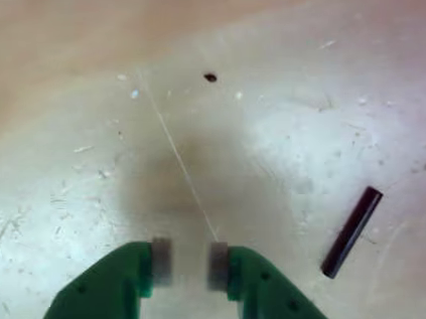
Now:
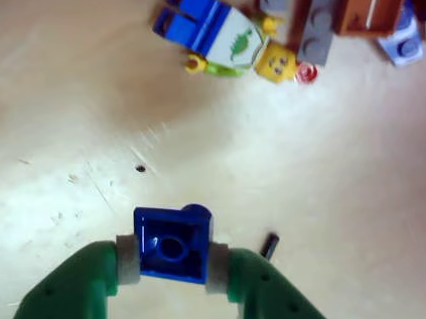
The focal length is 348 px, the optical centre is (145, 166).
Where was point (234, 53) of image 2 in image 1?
moved
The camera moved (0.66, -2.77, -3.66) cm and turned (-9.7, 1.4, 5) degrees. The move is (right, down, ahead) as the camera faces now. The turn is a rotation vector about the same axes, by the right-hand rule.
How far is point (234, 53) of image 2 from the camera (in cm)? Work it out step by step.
Match in image 1: it moved, so can't triangulate
Depth by eye ≈ 16.0 cm
